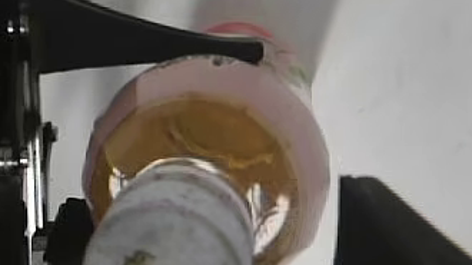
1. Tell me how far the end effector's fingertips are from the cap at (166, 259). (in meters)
Measured from the fingertips, the cap at (166, 259) is 0.006 m away.
